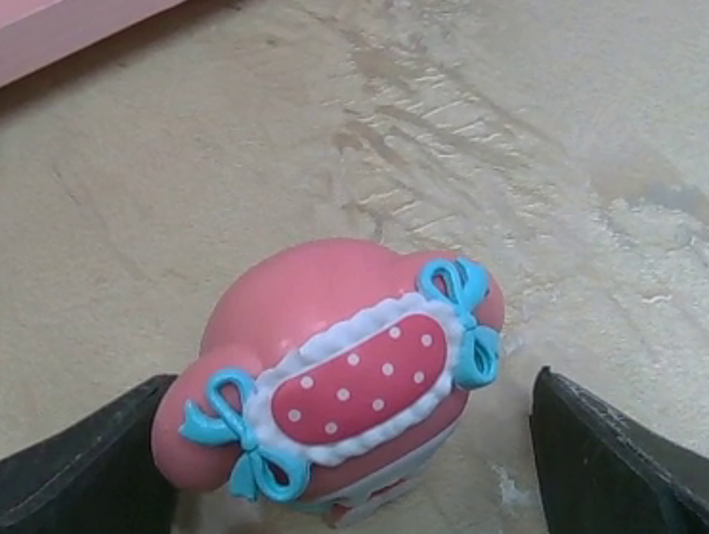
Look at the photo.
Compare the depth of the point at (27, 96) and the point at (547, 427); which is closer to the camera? point at (547, 427)
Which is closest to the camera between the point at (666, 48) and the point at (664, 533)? point at (664, 533)
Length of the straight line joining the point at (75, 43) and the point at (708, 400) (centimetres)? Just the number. 17
